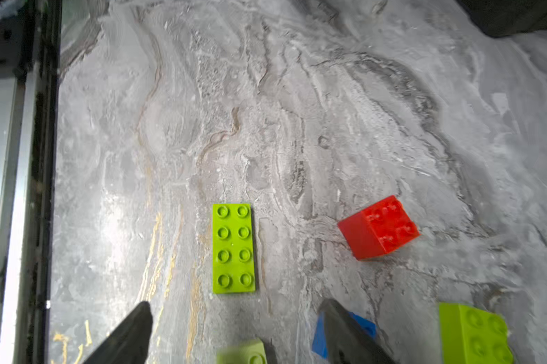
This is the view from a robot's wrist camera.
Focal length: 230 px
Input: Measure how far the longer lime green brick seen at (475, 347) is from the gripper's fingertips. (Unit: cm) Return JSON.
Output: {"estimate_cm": 18.8}
